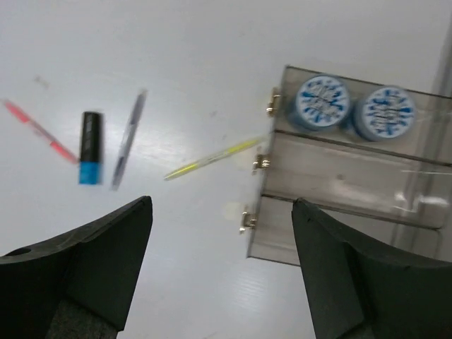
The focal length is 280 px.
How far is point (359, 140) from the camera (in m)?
0.385
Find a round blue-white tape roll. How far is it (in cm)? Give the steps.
Pixel: (322, 102)
Opposite edges: (308, 130), (336, 77)
Apparent span = sqrt((336 - 308)**2 + (130 - 77)**2) = 60 px
Actual span ~ 6.6 cm
Depth = focal length * actual span / apparent span = 280 * 6.6 / 60 = 30.8 cm
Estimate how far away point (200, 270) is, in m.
0.404
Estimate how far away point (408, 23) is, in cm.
37.8
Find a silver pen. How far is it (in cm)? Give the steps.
Pixel: (132, 123)
Opposite edges: (113, 188), (142, 91)
Apparent span = sqrt((142 - 113)**2 + (188 - 91)**2) = 101 px
Actual span ~ 14.8 cm
Depth = focal length * actual span / apparent span = 280 * 14.8 / 101 = 41.0 cm
